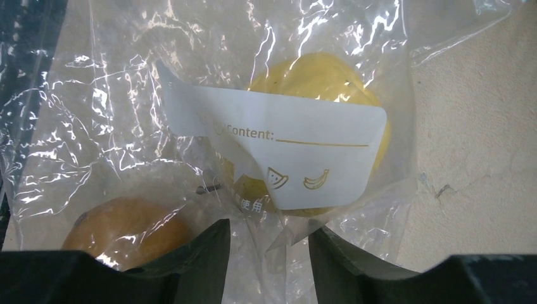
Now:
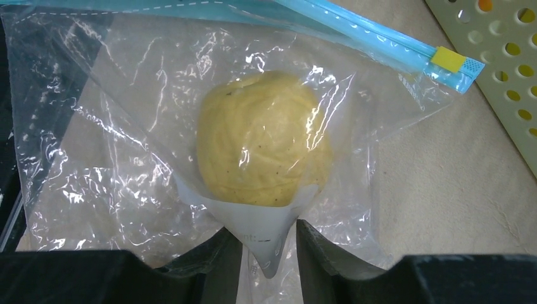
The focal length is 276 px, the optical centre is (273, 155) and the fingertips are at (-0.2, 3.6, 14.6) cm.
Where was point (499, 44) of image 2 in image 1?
out of view
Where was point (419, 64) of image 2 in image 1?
out of view
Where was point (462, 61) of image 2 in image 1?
out of view
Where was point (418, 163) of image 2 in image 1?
[456, 70]
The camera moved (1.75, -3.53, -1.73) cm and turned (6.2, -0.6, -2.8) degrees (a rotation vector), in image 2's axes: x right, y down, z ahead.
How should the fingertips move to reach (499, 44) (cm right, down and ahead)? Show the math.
Match in image 1: out of view, so can't triangulate
Estimated depth ≈ 15.8 cm
Right of the camera ≈ 13.1 cm
Down from the camera ≈ -6.4 cm
Offset = (right, down, depth) − fingertips = (13.1, -6.4, 15.8) − (-0.2, 3.6, 14.6) = (13.3, -10.0, 1.2) cm
Would closing now pinch that exact spot? no
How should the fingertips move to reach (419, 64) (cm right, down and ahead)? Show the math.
Match in image 1: out of view, so can't triangulate
Estimated depth ≈ 14.2 cm
Right of the camera = (x − centre x) × depth ÷ focal length = (419 − 273) × 14.2 ÷ 276 = 7.5 cm
Down from the camera = (y − centre y) × depth ÷ focal length = (64 − 155) × 14.2 ÷ 276 = -4.7 cm
Offset = (right, down, depth) − fingertips = (7.5, -4.7, 14.2) − (-0.2, 3.6, 14.6) = (7.7, -8.3, -0.4) cm
Would closing now pinch that exact spot? no
